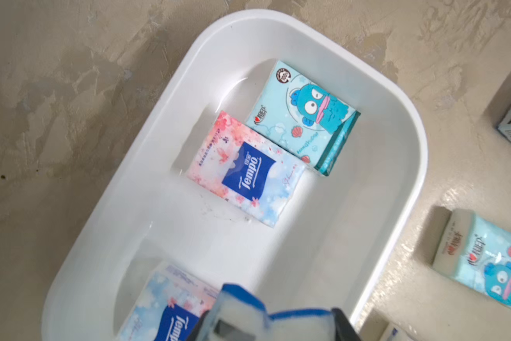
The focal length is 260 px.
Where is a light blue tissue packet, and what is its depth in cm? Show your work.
Pixel: (482, 257)
Edges: (477, 290), (506, 231)
Size in pixels = √((506 − 477)² + (290 − 231)²) = 66 px
True size ≈ 5.1 cm
Distance from the camera = focal length × true size ÷ size in pixels = 260 × 5.1 ÷ 66 = 20.1 cm
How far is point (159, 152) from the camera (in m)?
0.173
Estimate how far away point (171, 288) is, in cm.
18.0
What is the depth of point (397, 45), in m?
0.233
